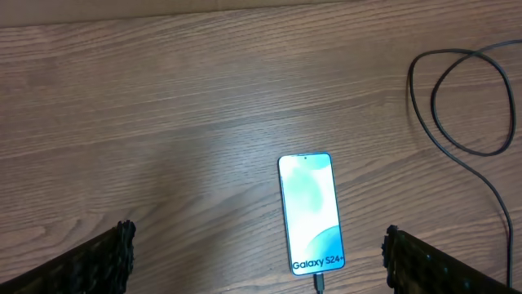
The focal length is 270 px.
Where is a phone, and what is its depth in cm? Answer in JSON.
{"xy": [314, 233], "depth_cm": 35.4}
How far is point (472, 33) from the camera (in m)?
0.453
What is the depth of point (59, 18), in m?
0.337
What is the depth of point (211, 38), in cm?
37.7
